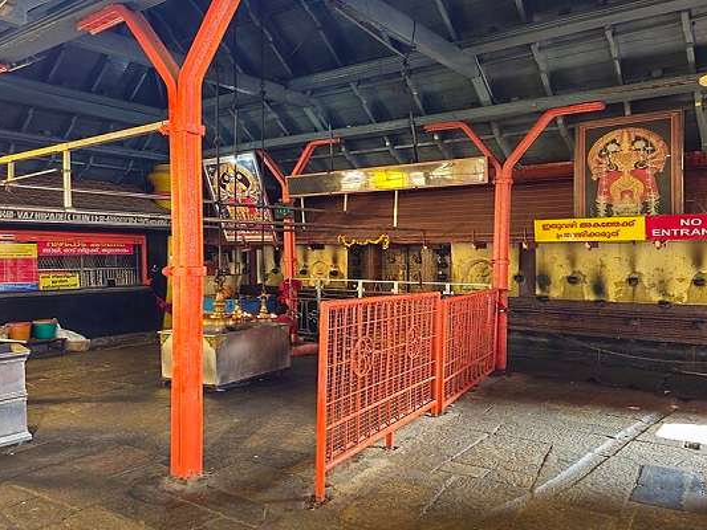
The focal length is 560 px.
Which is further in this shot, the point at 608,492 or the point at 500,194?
the point at 500,194

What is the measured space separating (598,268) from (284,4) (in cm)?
708

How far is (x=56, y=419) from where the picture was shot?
6288 mm

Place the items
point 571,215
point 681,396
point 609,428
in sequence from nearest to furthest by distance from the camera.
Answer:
point 609,428 → point 681,396 → point 571,215

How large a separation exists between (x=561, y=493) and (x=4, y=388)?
521cm

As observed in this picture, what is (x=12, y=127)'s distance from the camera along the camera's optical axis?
10.1 meters

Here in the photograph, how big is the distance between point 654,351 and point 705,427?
380 centimetres

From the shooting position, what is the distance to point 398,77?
9309mm

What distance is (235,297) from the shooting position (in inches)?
482

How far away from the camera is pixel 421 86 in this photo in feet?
30.9

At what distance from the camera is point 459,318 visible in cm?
729

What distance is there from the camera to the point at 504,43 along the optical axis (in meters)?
7.59

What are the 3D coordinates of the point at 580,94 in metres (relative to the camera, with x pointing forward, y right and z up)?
(8.34, 3.27, 2.47)

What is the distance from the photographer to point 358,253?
12.9m

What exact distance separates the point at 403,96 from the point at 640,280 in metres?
5.22

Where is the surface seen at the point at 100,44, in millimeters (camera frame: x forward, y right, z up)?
(6638, -3120, 2721)

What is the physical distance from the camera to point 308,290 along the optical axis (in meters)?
13.1

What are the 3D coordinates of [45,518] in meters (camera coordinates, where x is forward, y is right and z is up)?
(3.88, -2.23, -1.85)

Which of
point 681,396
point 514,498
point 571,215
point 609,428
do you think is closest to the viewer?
point 514,498

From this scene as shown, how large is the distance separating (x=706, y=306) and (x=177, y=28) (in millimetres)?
9627

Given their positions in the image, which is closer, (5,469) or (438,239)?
(5,469)

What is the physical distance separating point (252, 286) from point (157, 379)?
5.74 metres

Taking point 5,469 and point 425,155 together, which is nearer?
point 5,469
